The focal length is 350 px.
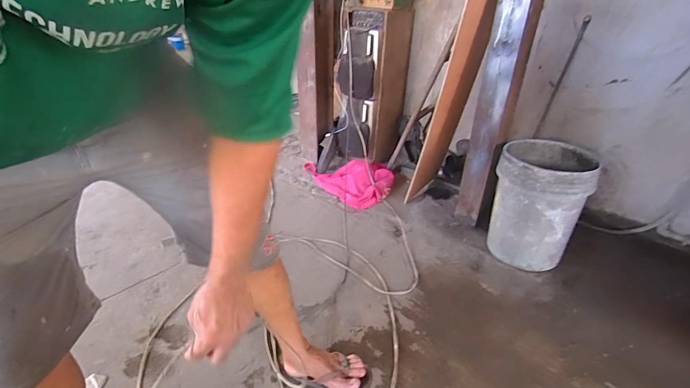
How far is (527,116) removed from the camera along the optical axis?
1.549 metres

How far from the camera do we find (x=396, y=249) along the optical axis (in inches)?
54.29

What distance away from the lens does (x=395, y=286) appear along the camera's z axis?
1.209m

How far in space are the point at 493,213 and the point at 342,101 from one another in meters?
0.972

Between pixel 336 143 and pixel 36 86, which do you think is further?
pixel 336 143

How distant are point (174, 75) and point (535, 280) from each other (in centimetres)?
124.2

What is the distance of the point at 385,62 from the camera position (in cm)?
177.3

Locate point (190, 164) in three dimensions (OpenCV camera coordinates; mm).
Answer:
(-240, -46, 548)

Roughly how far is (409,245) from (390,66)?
0.944 m

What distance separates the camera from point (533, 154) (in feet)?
4.378

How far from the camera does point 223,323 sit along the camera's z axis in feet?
1.638

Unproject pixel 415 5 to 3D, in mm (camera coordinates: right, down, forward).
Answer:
(366, -974, 1817)

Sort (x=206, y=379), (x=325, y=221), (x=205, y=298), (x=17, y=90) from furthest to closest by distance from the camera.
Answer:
(x=325, y=221), (x=206, y=379), (x=205, y=298), (x=17, y=90)

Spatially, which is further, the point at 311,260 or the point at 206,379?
the point at 311,260

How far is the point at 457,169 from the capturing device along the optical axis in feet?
5.910

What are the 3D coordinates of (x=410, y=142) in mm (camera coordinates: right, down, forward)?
(375, -291, 2012)

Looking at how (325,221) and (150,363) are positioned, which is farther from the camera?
(325,221)

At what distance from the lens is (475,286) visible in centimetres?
122.3

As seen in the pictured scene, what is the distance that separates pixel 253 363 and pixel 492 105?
114.4 centimetres

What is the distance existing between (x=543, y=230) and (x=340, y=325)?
737mm

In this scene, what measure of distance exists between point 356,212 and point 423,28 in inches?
40.69

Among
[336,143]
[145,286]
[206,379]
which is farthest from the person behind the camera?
[336,143]

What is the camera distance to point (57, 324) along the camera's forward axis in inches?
18.94
